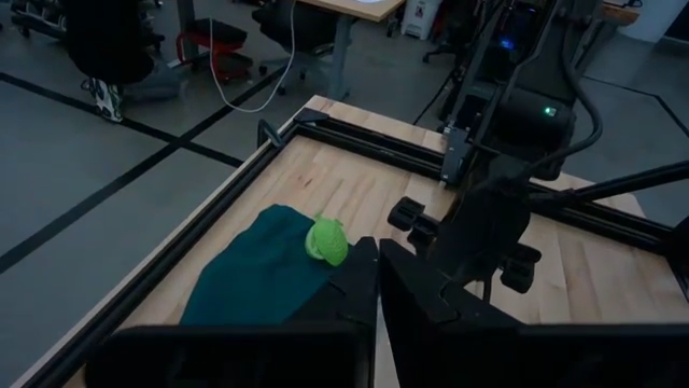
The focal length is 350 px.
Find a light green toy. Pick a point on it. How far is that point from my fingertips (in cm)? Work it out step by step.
Where the fingertips would meet: pixel (379, 258), depth: about 11.0 cm
Light green toy: pixel (326, 244), depth: about 47.7 cm
Ahead = object depth - fingertip depth = 47.7 - 11.0 = 36.7 cm
Right of the fingertips: about -3.7 cm
Down from the fingertips: about 4.5 cm
Distance = sqrt(ahead^2 + right^2 + down^2) = sqrt(36.7^2 + (-3.7)^2 + 4.5^2) = 37.2 cm
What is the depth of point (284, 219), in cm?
53.2
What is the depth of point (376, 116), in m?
0.820
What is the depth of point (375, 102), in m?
2.840
